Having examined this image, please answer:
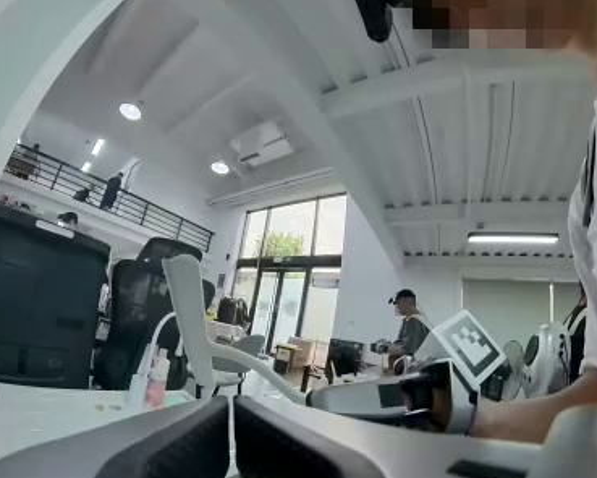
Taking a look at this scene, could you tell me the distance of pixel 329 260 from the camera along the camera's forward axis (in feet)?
18.93

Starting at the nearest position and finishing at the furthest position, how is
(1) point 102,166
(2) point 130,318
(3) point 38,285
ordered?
(3) point 38,285
(2) point 130,318
(1) point 102,166

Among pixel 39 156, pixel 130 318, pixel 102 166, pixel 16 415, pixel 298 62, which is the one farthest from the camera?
pixel 102 166

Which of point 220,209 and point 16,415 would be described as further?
point 220,209

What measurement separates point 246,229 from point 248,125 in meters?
3.09

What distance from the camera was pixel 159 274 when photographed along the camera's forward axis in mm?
957

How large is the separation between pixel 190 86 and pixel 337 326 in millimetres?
5745

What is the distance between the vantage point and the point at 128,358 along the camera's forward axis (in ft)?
2.82

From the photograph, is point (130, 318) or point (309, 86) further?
point (309, 86)

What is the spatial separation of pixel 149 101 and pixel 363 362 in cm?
684.0

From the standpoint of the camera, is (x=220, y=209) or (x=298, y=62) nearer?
(x=298, y=62)

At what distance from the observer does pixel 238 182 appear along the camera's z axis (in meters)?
7.29

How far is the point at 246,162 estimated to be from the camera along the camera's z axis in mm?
6565

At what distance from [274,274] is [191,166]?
12.825ft

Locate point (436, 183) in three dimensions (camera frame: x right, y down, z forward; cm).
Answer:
(152.0, -61.9, 270.2)

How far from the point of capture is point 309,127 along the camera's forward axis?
1885mm

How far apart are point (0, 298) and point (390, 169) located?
3.03 m

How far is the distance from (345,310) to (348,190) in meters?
3.05

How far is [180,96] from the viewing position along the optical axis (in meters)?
4.57

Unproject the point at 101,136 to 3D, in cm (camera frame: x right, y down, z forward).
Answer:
(-425.3, -256.0, 427.0)

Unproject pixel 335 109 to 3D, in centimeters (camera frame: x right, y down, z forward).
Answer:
(29.8, -92.9, 175.8)

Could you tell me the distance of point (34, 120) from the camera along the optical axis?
3125 mm

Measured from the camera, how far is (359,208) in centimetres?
298.4
